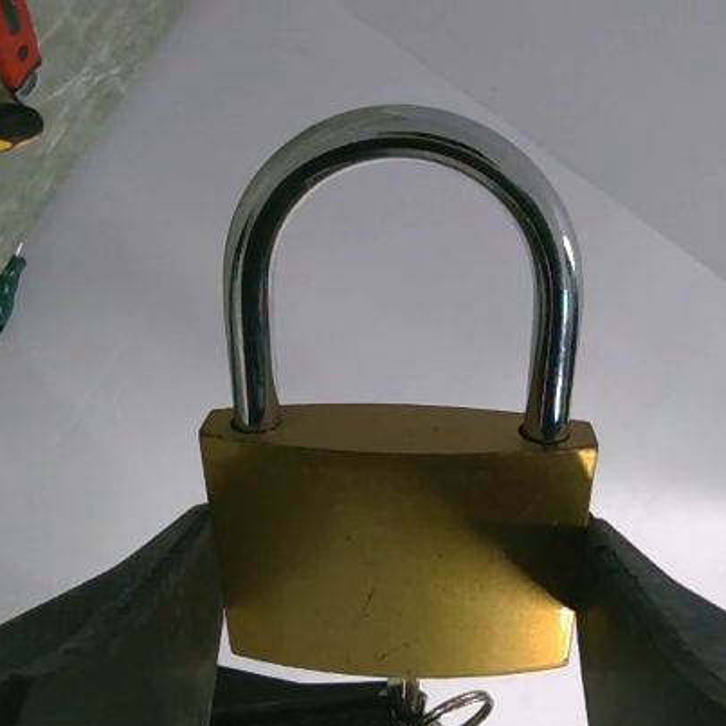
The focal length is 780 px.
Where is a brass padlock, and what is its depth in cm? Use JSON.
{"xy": [399, 512], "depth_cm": 12.9}
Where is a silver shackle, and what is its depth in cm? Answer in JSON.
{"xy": [373, 134], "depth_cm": 10.4}
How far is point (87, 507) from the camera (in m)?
0.766
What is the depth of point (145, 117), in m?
0.778
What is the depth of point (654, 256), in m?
0.874
